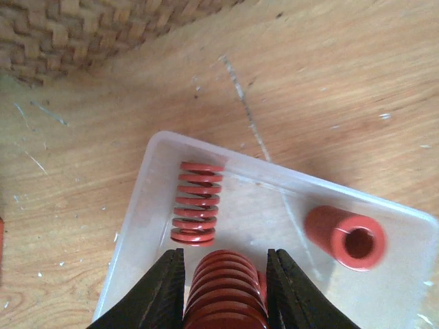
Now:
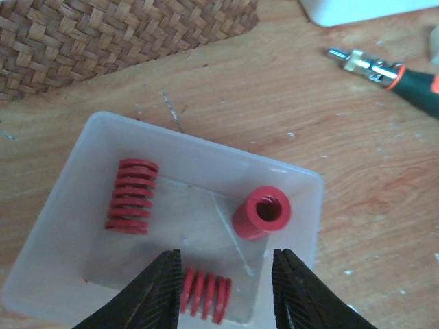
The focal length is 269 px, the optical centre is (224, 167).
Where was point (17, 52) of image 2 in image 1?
[51, 32]
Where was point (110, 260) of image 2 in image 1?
hidden
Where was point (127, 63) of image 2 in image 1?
[181, 23]
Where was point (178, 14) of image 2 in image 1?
out of view
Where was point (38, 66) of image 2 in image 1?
[77, 43]
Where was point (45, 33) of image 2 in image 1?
[80, 7]
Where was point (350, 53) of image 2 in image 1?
out of view
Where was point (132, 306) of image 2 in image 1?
on the gripper
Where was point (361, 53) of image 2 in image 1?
out of view
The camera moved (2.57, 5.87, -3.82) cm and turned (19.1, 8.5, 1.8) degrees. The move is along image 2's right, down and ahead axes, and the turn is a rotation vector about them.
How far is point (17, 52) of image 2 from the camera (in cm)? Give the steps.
Match in image 1: (51, 32)
Lens distortion: small
Corrected for the turn = (51, 32) rotated by (-19.1, -8.5, -1.8) degrees = (8, 129)
Parallax in y = 129 - 52 = 77 px
Pixels from centre = 129 - 167 = -38 px
Depth = (focal length × move down - pixels from centre × move ahead) / parallax = (269 × 5.87 - (-38) × (-3.82)) / 77 = (1579.03 - 145.16) / 77 = 1433.87 / 77 = 18.6 cm
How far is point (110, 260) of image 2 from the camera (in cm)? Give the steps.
Match in image 1: hidden, so can't triangulate
Depth ≈ 19.5 cm
